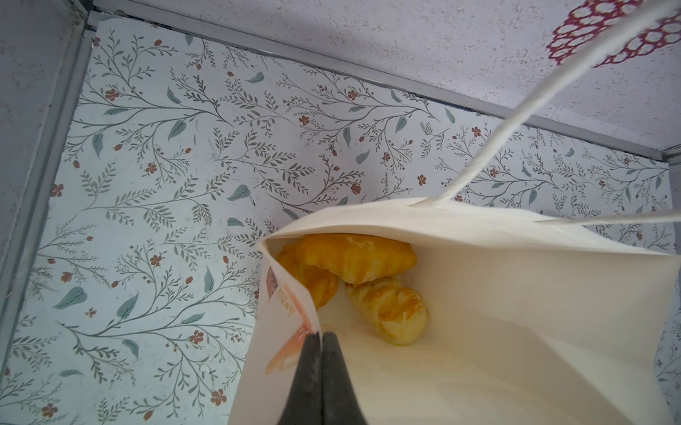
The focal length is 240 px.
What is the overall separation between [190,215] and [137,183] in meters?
0.077

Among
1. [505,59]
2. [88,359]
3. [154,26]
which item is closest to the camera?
[88,359]

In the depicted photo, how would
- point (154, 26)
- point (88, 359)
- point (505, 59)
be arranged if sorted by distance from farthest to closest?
point (505, 59)
point (154, 26)
point (88, 359)

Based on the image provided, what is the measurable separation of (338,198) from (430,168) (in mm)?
172

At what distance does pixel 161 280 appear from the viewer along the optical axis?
1.010 feet

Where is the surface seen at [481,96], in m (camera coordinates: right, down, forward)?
(0.312, -0.206, 0.459)

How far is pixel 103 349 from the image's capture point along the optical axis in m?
0.287

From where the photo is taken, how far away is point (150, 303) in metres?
0.303

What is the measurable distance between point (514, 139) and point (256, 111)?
468 mm

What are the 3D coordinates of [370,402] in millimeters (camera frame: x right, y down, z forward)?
(31, 109, 145)

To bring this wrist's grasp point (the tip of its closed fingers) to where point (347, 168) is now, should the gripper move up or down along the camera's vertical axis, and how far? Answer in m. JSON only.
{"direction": "up", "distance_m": 0.113}

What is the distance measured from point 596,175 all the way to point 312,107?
58.3cm

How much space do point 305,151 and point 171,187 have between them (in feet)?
0.625

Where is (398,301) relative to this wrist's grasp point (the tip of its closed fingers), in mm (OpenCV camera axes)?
(70, 25, 117)

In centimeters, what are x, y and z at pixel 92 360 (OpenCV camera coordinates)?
(-27.1, 16.8, 28.4)

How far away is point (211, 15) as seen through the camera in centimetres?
36.0

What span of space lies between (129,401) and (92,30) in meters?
0.461

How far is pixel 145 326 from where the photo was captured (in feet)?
0.980

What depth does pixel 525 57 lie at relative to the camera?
378 millimetres

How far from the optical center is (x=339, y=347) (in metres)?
0.084

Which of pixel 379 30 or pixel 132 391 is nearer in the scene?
pixel 132 391

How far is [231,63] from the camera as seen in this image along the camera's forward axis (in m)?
0.358

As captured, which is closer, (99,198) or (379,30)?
(99,198)

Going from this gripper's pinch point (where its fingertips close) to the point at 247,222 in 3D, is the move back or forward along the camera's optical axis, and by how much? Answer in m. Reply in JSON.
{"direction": "forward", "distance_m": 0.242}

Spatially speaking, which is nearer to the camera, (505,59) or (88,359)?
(88,359)

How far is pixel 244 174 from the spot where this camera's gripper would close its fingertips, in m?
0.289

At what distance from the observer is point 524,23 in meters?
0.328
